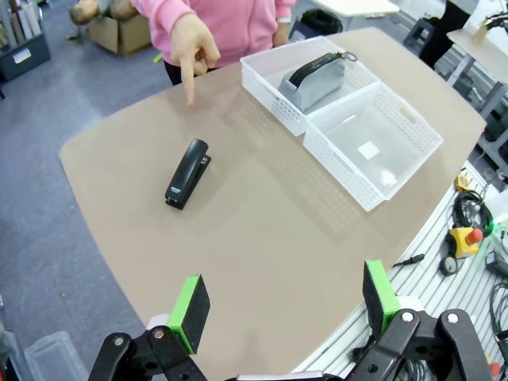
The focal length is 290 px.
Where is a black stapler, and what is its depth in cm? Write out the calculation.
Pixel: (194, 162)
Edge pixels: (171, 206), (205, 143)
Apparent size = √((205 - 171)² + (206 - 143)²) = 72 px
Real size ≈ 12.1 cm
Distance = focal length × real size / apparent size = 290 × 12.1 / 72 = 48.7 cm
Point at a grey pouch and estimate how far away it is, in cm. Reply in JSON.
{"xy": [320, 77], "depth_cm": 62.2}
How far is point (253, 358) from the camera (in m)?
0.381
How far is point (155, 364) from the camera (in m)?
0.091
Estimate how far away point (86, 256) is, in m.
1.254
